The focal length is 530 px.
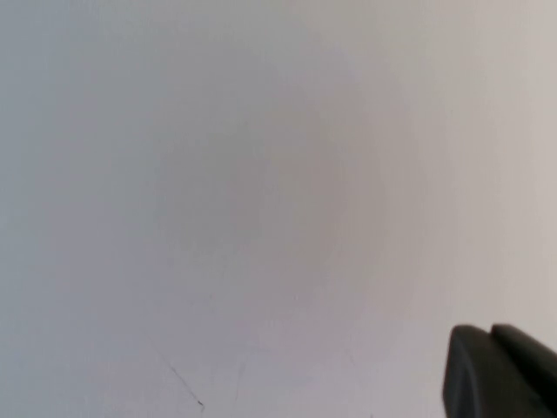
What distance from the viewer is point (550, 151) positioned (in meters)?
0.40

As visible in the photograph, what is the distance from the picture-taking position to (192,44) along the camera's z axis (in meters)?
0.38

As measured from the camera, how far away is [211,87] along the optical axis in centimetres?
38.1

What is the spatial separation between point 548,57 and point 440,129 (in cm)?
9.8

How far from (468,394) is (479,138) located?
33.0 centimetres

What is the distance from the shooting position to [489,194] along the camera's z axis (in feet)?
1.30

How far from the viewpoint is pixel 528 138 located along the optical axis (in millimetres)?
398

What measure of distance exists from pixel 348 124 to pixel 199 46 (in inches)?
4.76

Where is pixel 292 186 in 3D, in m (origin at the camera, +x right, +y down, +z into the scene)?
(0.012, -0.025, 0.387)

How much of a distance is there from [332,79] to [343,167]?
64 mm

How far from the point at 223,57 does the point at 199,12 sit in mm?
35

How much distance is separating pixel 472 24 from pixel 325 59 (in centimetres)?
11.1

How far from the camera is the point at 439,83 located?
0.39 m

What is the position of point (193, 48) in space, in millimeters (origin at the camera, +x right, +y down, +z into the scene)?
(-59, -123, 380)

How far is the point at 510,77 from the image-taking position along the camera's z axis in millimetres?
395

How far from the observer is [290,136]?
385 millimetres

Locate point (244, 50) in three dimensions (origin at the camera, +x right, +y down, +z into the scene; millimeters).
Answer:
(-23, -122, 382)

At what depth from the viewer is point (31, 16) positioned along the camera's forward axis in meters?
0.37
